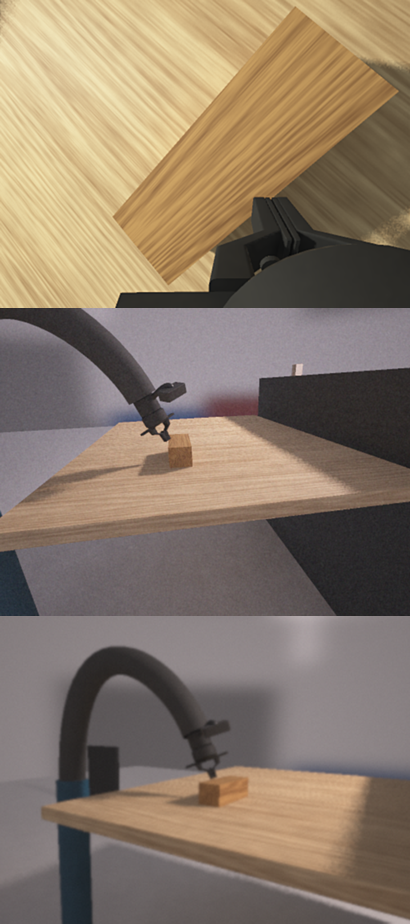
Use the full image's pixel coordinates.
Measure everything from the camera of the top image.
Could you estimate how far the spot at (385, 186) is from the camera, in cm? Roughly is fine. Spell it out. -> thirteen centimetres
Hey, which is nearer the camera, the block at (250, 143) or the spot at (206, 260)? -> the block at (250, 143)
How far away does the spot at (9, 306) sit from the point where this was shot, in cm? Roughly is fine. Spell it out. -> twenty-eight centimetres
